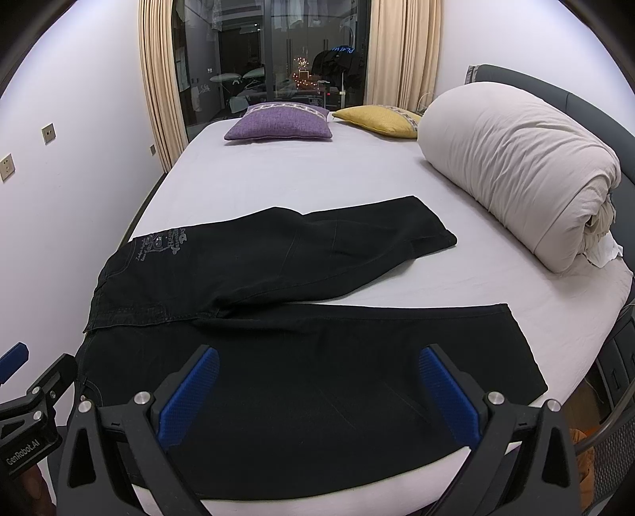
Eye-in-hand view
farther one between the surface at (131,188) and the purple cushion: The surface at (131,188).
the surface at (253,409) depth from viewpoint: 24.0 centimetres.
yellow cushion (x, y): (381,119)
